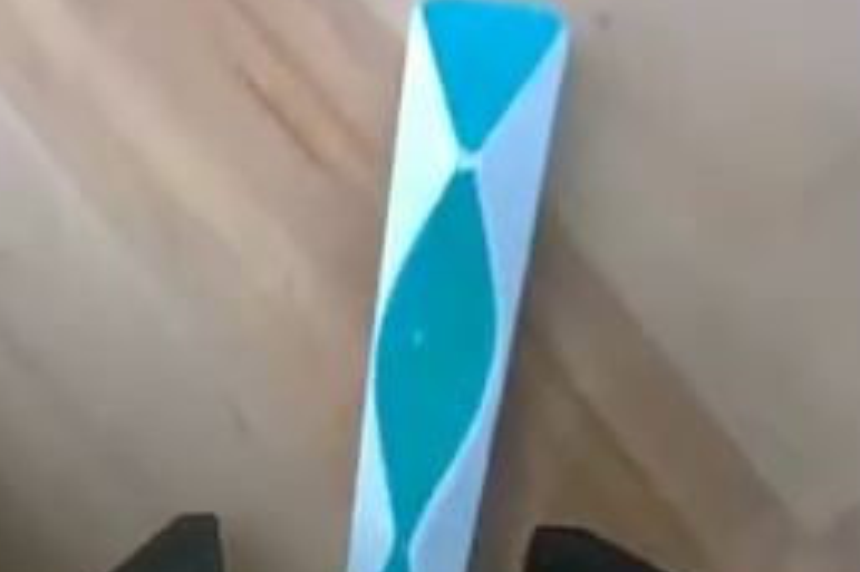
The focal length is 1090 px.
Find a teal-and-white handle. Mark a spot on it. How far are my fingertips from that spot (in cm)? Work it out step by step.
Where the fingertips would meet: at (377, 562), depth ~ 11.0 cm
Teal-and-white handle: at (443, 332), depth ~ 9.8 cm
Ahead = object depth - fingertip depth = 9.8 - 11.0 = -1.2 cm
Right of the fingertips ~ 0.5 cm
Down from the fingertips ~ -2.3 cm
Distance = sqrt(ahead**2 + right**2 + down**2) = sqrt((-1.2)**2 + 0.5**2 + (-2.3)**2) = 2.6 cm
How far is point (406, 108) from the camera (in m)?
0.097
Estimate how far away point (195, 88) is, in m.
0.101
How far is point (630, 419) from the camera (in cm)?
9.7
